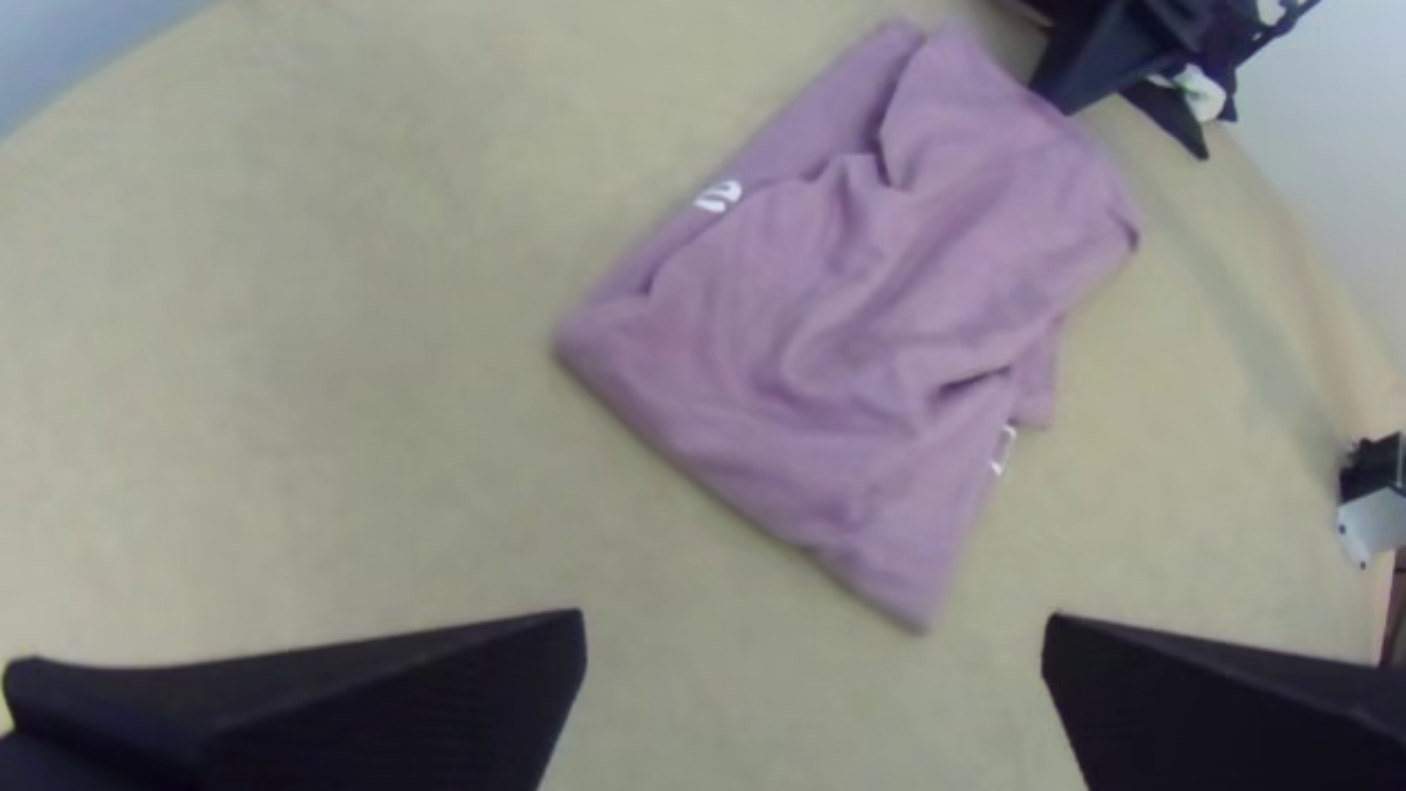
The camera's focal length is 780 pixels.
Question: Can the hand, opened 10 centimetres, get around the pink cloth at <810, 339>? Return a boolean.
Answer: false

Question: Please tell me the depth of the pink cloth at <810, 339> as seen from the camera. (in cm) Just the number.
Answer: 30.4

